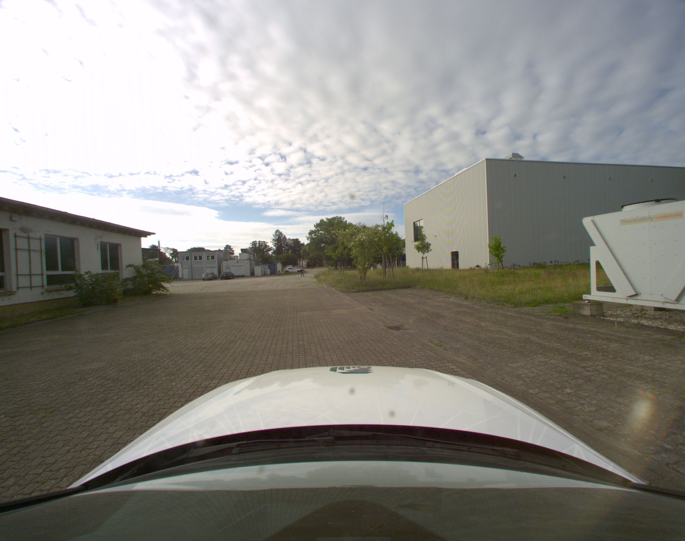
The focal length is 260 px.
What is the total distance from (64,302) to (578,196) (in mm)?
52138

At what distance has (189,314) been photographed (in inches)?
376

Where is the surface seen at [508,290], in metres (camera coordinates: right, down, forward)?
(6.73, 0.91, 10.73)

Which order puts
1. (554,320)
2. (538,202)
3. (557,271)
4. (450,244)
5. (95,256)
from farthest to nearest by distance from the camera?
(450,244) > (538,202) > (557,271) > (95,256) > (554,320)

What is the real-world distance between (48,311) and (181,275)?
47.6 m

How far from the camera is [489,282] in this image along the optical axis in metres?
13.9

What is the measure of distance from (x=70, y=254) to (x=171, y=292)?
8.24 meters

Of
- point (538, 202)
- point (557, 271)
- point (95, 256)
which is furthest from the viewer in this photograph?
point (538, 202)

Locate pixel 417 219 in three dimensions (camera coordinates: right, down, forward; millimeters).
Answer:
(14113, -9914, 51862)

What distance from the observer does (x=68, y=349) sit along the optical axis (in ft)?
18.3

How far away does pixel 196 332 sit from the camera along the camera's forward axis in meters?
6.78

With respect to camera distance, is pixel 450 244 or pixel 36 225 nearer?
pixel 36 225

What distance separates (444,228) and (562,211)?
15.3m

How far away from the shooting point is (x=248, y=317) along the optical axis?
335 inches

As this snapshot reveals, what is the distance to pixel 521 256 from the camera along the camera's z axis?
3395 centimetres

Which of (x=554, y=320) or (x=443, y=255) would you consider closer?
(x=554, y=320)

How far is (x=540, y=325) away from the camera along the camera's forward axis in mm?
5915

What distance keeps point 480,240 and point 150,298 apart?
3583 centimetres

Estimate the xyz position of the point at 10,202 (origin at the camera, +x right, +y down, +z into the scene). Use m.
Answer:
(-11.36, -2.23, 8.65)

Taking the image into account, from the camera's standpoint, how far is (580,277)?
10518mm

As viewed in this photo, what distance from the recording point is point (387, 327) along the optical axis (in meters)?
6.78

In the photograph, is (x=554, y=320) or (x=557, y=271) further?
(x=557, y=271)

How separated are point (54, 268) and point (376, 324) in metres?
14.2
